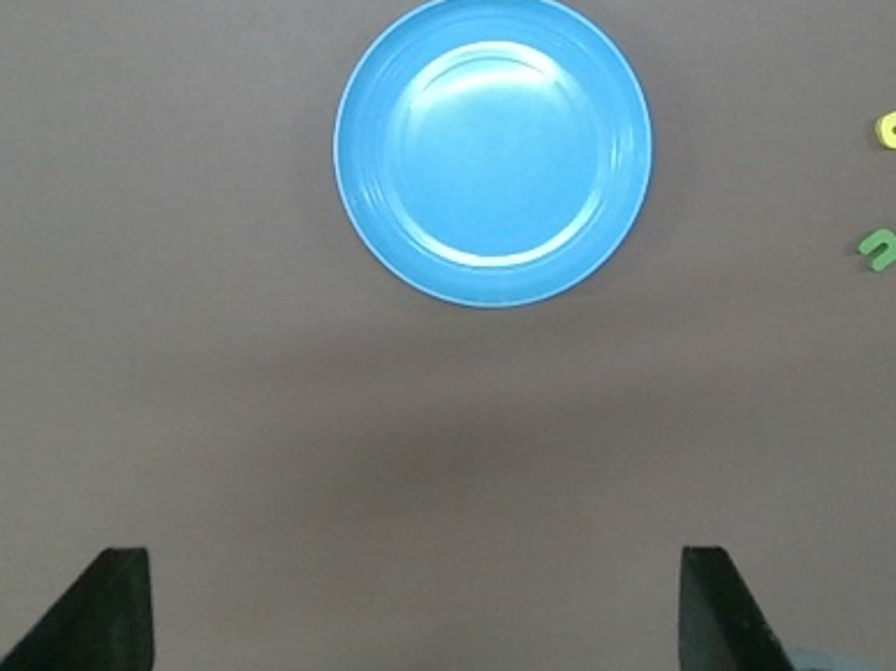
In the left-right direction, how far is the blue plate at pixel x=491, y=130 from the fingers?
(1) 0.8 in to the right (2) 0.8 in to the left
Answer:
(1) 0.8 in to the right
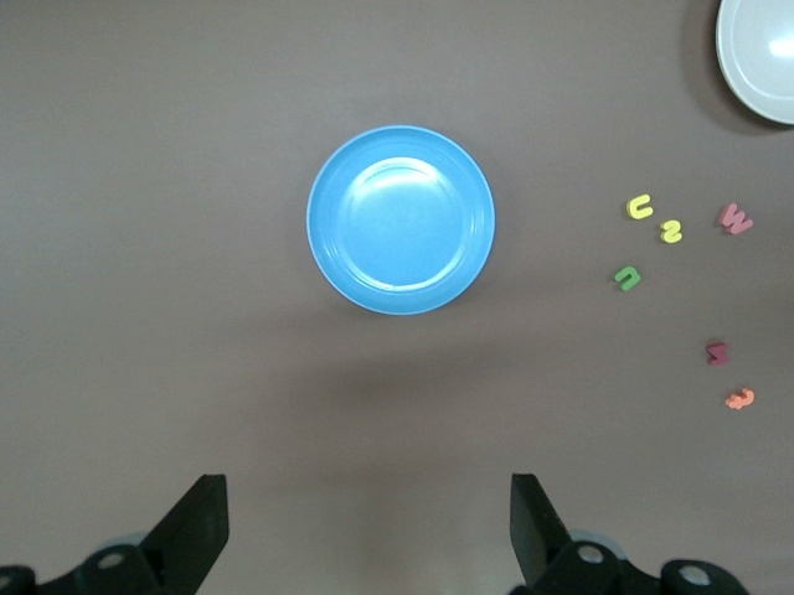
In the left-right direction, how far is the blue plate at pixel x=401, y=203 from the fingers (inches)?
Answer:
0.4 in to the right
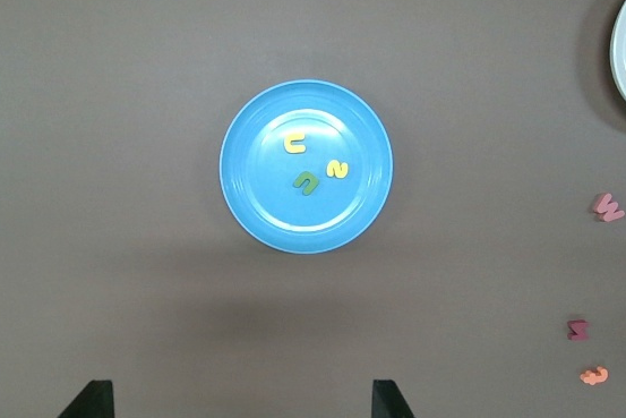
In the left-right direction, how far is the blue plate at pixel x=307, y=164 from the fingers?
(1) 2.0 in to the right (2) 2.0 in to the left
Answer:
(1) 2.0 in to the right
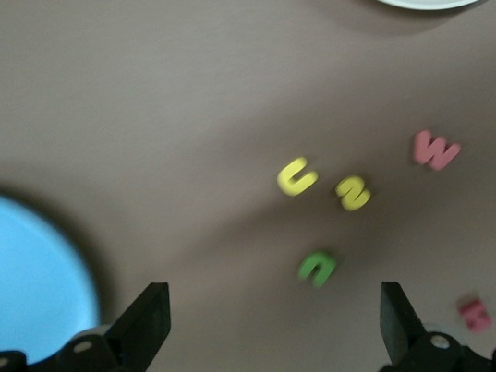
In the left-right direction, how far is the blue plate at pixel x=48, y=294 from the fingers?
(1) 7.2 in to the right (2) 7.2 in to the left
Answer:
(2) 7.2 in to the left
